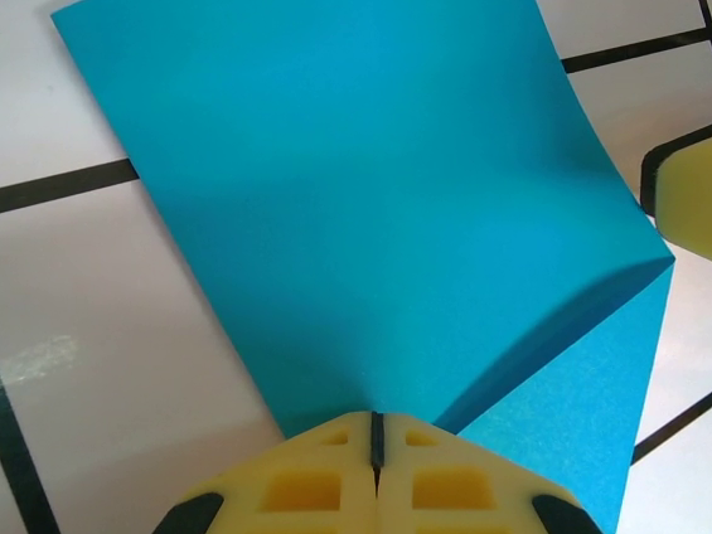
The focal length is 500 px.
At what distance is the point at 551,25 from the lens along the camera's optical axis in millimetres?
124

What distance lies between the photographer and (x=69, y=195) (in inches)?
3.32

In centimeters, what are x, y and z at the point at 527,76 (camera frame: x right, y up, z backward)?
(4.2, 4.7, -11.9)

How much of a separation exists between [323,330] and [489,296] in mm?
39

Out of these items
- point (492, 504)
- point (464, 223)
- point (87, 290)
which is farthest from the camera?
point (464, 223)

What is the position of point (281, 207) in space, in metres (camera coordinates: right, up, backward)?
(-0.014, 0.011, -0.095)

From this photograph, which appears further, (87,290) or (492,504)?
(87,290)

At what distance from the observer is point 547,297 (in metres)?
0.115

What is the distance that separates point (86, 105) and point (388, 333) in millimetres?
69

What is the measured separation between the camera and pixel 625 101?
0.433 feet

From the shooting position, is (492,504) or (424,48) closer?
(492,504)

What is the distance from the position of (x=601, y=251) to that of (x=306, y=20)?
0.285 feet

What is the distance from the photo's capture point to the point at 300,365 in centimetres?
9.5

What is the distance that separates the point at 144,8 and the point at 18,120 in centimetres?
2.9

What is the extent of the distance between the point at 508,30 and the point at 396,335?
0.079 m

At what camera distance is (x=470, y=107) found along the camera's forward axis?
0.367 feet

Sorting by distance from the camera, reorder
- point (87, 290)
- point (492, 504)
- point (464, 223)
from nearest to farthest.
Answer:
point (492, 504), point (87, 290), point (464, 223)

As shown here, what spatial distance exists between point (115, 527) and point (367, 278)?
0.061 metres

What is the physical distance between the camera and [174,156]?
0.090 metres

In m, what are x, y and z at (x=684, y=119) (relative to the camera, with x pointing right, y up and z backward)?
(0.096, 0.043, -0.141)

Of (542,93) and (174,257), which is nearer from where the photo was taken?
(174,257)

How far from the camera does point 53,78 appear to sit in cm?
8.4

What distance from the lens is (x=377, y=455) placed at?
0.075 m
